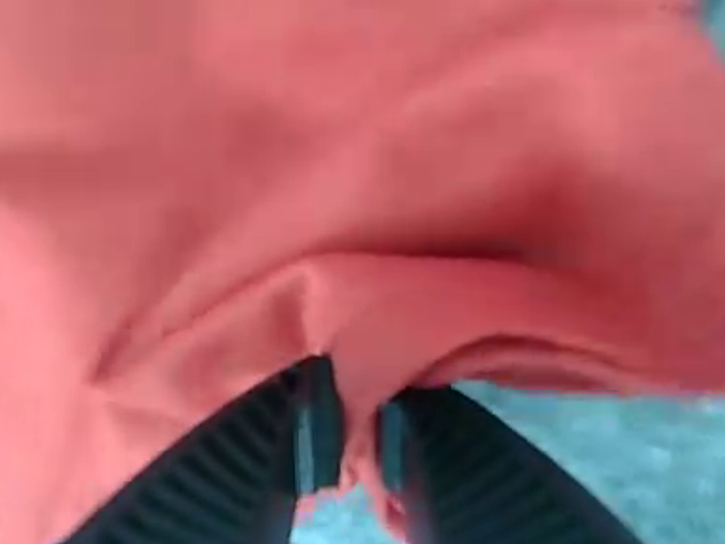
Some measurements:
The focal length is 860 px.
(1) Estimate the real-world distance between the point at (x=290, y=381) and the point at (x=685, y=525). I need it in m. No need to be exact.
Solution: 0.09
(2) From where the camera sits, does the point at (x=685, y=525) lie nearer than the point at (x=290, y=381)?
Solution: No
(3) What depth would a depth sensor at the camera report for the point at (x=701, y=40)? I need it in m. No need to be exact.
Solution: 0.12
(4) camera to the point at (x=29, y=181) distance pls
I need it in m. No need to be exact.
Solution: 0.13
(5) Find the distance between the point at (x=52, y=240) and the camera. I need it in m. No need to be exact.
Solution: 0.14
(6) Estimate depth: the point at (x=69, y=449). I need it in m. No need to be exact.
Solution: 0.15
